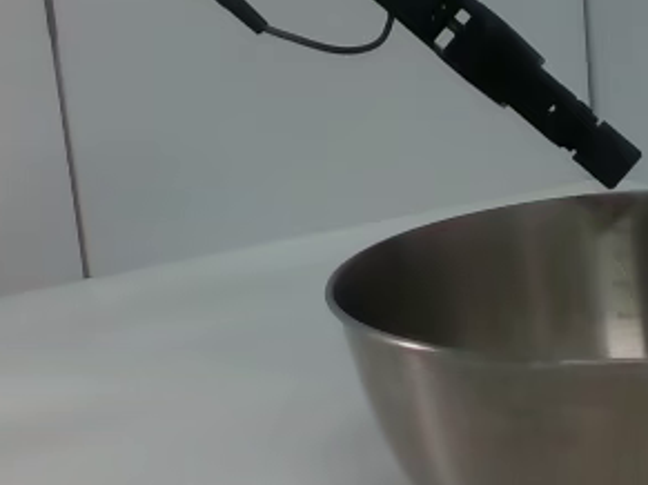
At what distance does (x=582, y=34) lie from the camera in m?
1.020

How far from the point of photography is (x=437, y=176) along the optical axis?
3.275ft

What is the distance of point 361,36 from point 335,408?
0.403 meters

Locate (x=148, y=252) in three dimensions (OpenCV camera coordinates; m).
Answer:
(-0.119, 0.006, 0.927)

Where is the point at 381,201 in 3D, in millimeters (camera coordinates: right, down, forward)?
(42, -30, 985)

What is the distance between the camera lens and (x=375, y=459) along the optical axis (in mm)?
553

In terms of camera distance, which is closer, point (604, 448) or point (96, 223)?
point (604, 448)

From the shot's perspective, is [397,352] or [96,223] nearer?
[397,352]

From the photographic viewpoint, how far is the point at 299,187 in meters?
0.960

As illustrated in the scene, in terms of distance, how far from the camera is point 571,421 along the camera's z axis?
378 mm

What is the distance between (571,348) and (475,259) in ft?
0.175

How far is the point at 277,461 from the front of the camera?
1.843 ft

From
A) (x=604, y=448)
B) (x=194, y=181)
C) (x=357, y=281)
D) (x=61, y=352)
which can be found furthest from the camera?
(x=194, y=181)

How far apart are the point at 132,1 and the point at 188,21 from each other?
4.0 centimetres

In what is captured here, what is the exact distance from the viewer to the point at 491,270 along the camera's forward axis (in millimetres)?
548

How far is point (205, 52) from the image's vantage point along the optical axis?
91.5 centimetres

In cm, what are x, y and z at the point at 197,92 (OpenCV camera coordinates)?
(-8.6, -10.2, 91.8)

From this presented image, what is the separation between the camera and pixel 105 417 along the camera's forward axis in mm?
641

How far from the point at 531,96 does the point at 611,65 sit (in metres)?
0.527

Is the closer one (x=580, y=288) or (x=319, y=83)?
(x=580, y=288)

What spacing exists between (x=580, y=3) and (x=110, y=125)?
0.371m

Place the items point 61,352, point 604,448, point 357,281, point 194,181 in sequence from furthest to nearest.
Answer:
point 194,181, point 61,352, point 357,281, point 604,448

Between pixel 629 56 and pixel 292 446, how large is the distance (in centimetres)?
52.5
